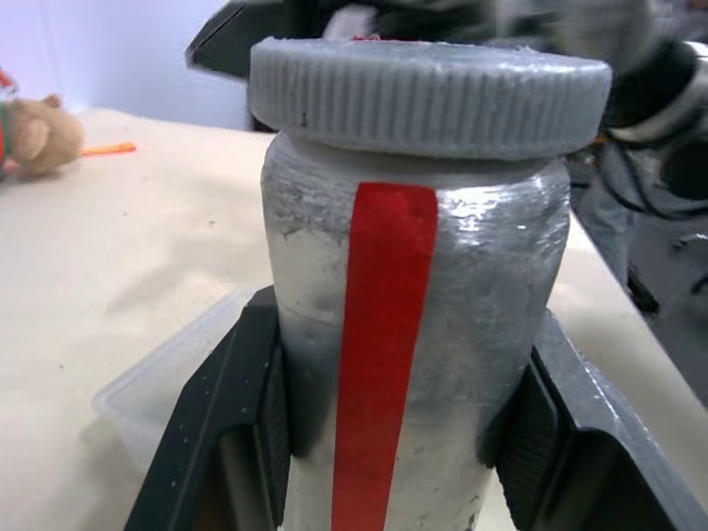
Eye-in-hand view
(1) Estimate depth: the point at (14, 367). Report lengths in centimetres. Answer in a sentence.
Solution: The distance between the lens and the point at (14, 367) is 23 cm.
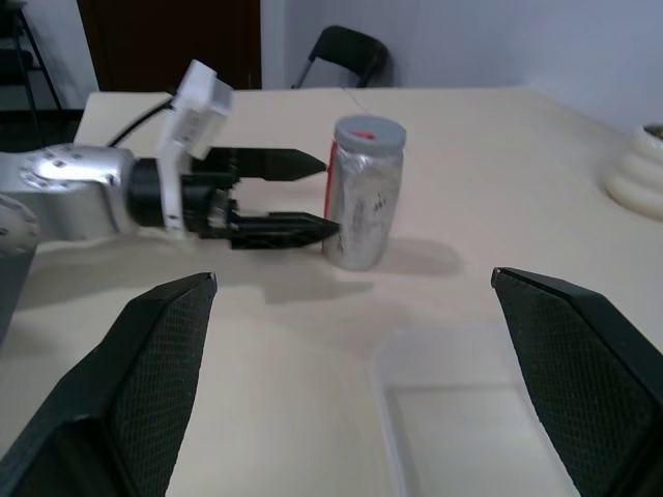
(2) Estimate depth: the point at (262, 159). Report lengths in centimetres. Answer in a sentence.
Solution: The distance between the lens and the point at (262, 159) is 33 cm.
